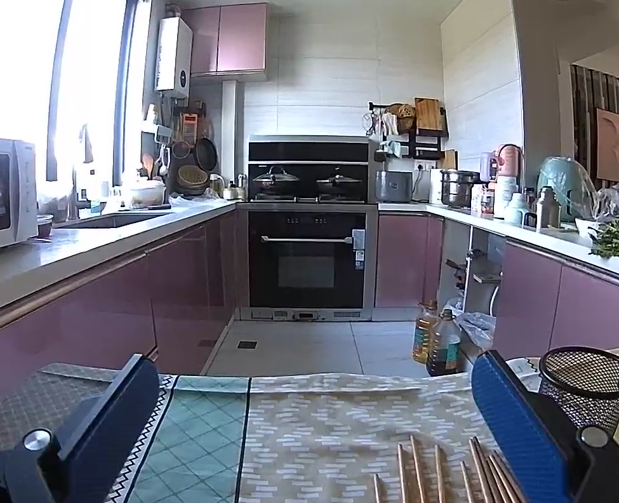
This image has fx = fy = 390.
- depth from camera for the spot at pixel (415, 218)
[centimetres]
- 244 centimetres
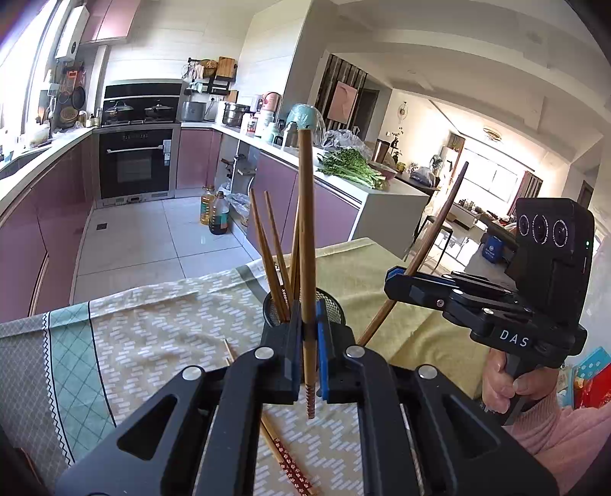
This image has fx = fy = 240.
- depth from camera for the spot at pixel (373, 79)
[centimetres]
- 343 centimetres
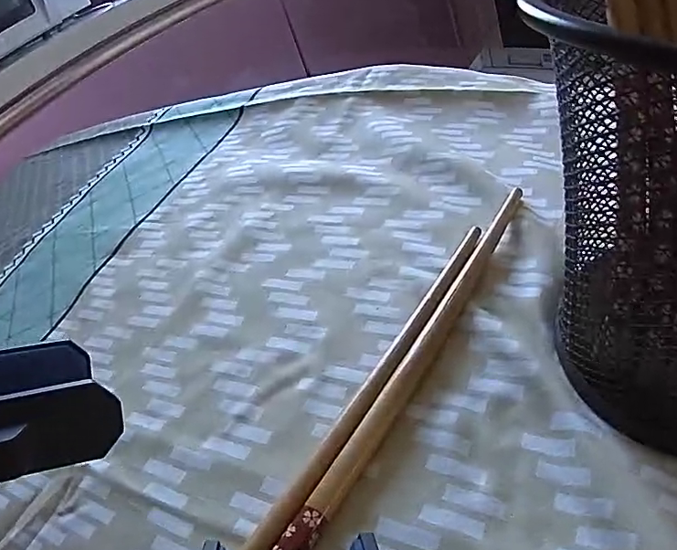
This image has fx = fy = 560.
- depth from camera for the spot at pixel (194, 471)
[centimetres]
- 15 centimetres
